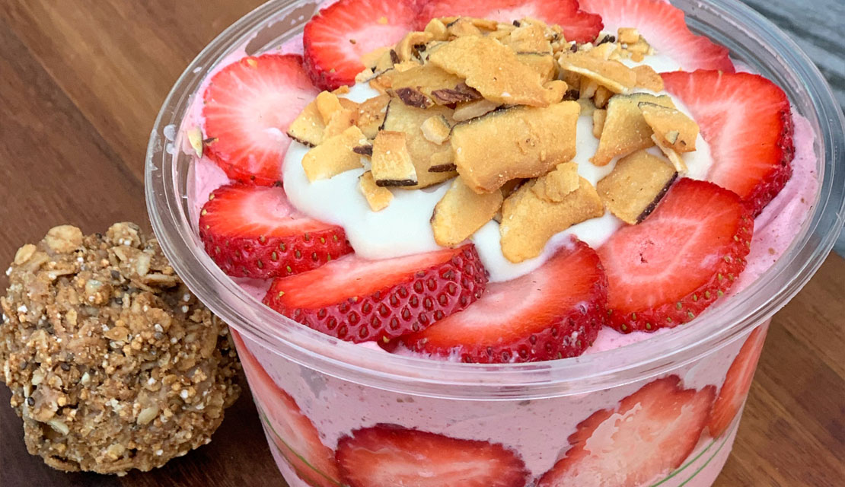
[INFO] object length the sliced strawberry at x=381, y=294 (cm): 3.6
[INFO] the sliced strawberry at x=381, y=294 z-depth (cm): 23.0
